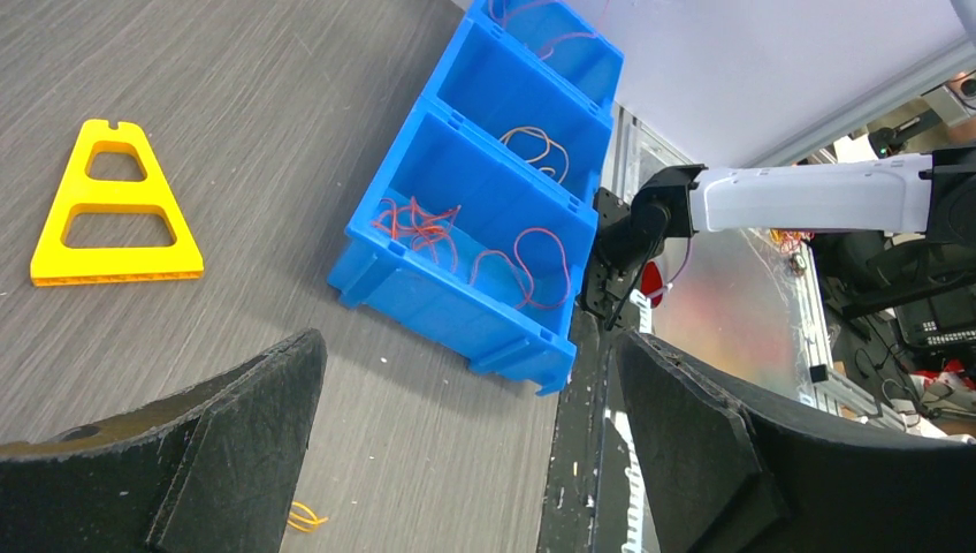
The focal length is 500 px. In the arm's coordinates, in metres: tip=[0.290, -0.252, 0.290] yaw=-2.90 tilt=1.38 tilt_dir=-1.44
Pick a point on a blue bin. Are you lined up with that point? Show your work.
Blue bin: at (445, 169)
Spot straight below the gripper: (288, 456)
Error right in the image ≈ 0.083 m
Error up in the image ≈ 0.253 m
Image right, in the arm's axes = (cos(yaw), sin(yaw)) = (cos(-2.90), sin(-2.90)) = (-0.971, -0.239)
Image up, in the arm's axes = (-sin(yaw), cos(yaw)) = (0.239, -0.971)
Move = error right × image right + error up × image up = 0.083 × (-0.971, -0.239) + 0.253 × (0.239, -0.971) = (-0.020, -0.266) m
Goal = tip + move = (0.290, -0.252) + (-0.020, -0.266) = (0.270, -0.518) m
Distance to move = √((-0.020)² + (-0.266)²) = 0.267 m
Lined up (within 0.02 m)? 0.267 ≥ 0.02, so no
